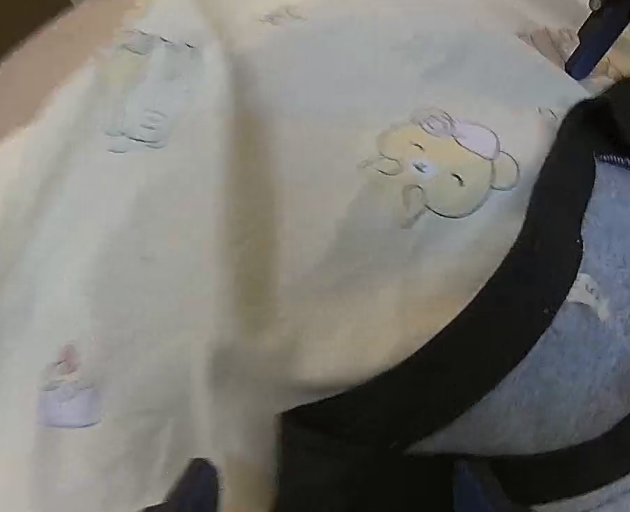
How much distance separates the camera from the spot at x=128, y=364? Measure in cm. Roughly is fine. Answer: Somewhere near 12cm.
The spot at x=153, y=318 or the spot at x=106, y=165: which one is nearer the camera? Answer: The spot at x=153, y=318 sits closer.
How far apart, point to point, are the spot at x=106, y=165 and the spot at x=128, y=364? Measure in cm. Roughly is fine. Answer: Around 8cm, point to point.
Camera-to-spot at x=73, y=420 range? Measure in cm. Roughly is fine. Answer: Estimated at 12cm.
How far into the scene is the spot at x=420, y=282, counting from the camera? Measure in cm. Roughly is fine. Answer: It's 13cm away.
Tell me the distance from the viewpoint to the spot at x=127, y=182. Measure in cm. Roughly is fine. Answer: Around 15cm.
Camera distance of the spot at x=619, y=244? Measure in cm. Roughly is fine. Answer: 13cm from the camera.
